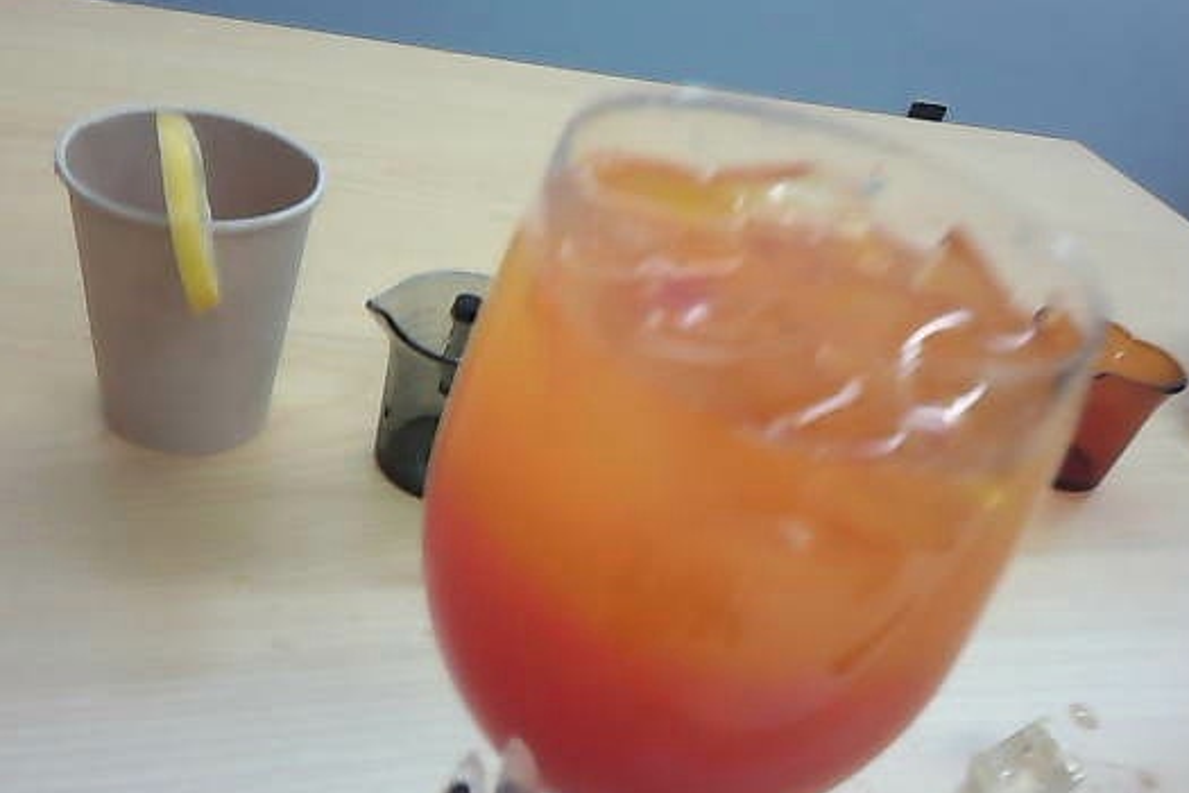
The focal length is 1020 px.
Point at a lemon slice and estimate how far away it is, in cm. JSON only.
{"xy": [184, 209], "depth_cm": 25.2}
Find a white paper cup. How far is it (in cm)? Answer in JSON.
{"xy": [177, 372], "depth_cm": 31.5}
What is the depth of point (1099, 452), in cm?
44.9
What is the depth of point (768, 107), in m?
0.738
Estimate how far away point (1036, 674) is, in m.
0.362
